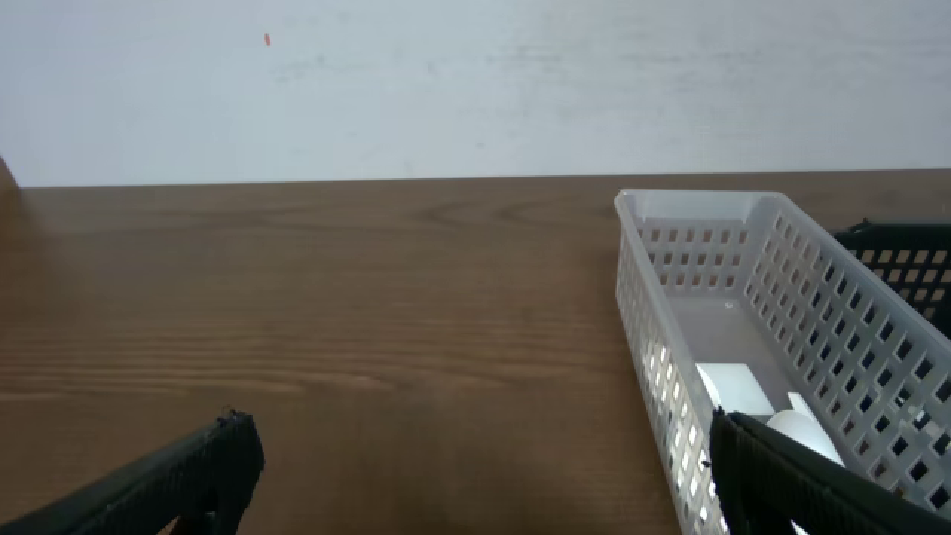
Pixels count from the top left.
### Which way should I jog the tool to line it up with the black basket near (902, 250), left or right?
It's right for the black basket near (902, 250).

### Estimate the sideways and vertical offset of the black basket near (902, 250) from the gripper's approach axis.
It's 0.292 metres right and 0.062 metres down in the gripper's frame.

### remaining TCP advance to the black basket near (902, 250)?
The black basket near (902, 250) is 0.231 metres ahead.

